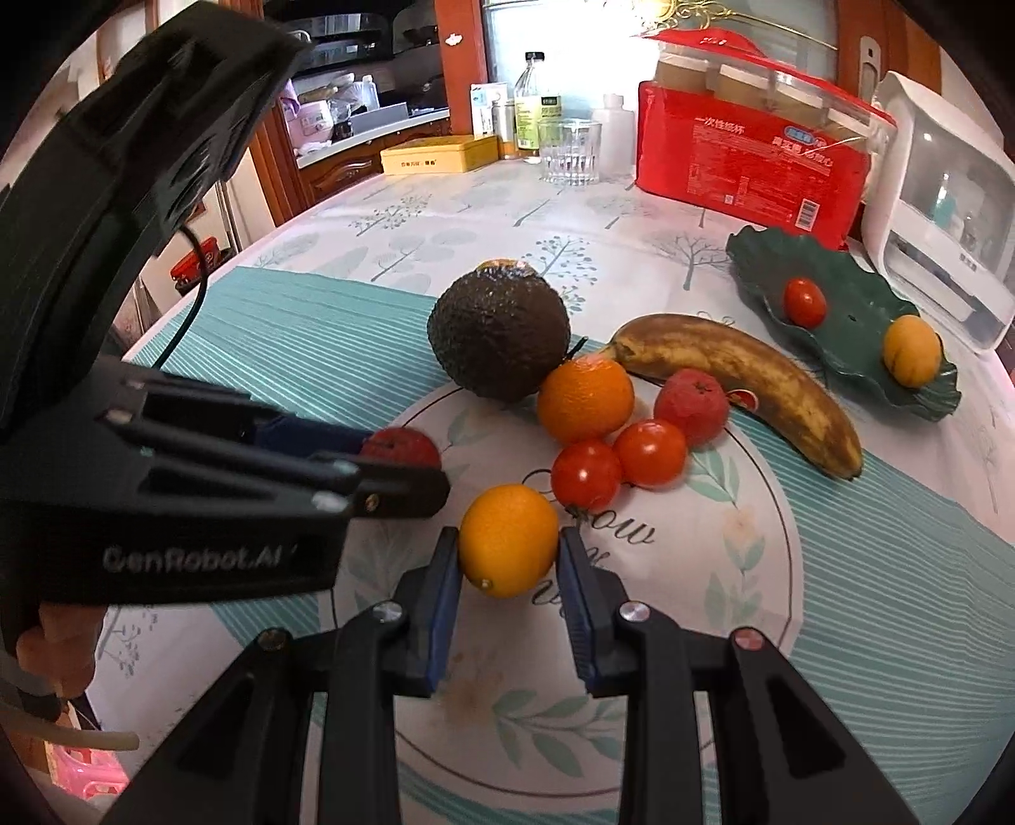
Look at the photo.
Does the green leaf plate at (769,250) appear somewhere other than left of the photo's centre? yes
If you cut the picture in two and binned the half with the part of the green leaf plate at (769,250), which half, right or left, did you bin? right
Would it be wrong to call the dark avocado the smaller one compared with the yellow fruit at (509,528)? yes
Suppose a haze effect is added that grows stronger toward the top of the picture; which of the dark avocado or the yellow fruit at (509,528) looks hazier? the dark avocado
